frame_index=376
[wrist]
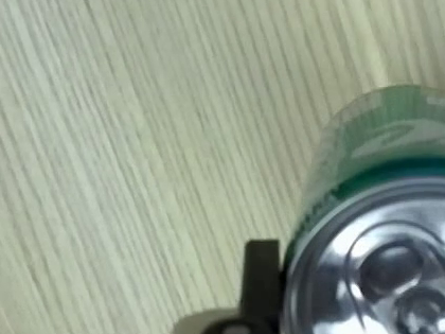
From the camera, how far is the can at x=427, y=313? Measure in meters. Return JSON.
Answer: {"value_m": 0.142}
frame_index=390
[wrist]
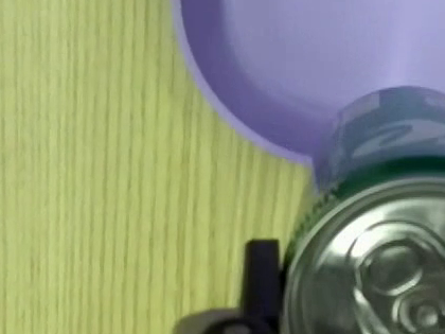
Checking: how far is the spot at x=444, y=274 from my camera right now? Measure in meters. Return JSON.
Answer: {"value_m": 0.142}
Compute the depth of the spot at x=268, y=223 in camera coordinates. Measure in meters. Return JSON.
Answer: {"value_m": 0.318}
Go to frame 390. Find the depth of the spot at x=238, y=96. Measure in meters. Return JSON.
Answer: {"value_m": 0.293}
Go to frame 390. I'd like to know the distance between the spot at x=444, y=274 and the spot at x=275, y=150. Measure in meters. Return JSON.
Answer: {"value_m": 0.144}
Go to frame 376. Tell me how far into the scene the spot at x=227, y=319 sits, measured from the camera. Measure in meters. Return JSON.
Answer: {"value_m": 0.125}
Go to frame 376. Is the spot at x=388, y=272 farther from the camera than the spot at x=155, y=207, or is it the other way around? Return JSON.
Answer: {"value": "spot at x=155, y=207"}
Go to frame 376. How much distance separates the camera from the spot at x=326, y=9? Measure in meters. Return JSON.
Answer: {"value_m": 0.290}
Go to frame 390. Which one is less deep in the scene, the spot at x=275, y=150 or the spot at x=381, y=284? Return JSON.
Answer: {"value": "spot at x=381, y=284"}
